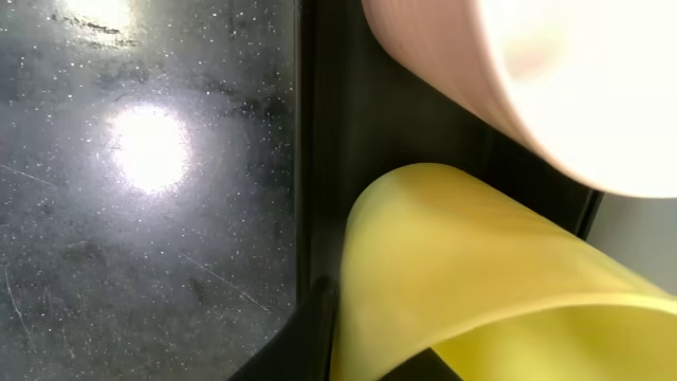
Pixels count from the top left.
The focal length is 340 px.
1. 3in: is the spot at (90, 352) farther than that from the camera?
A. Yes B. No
A.
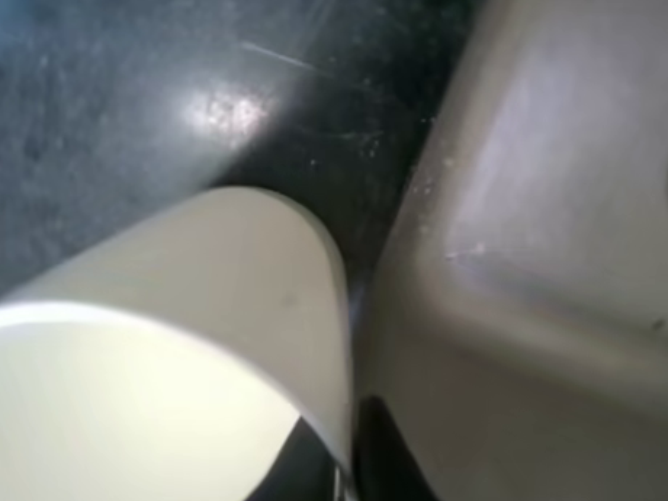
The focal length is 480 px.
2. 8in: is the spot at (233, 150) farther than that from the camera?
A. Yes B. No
B.
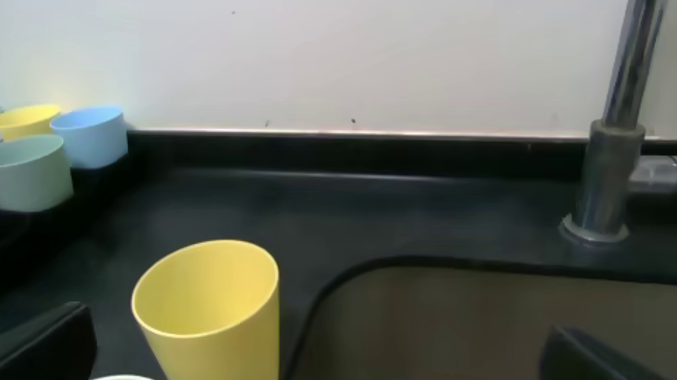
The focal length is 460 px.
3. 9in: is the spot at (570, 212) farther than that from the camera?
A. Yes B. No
A.
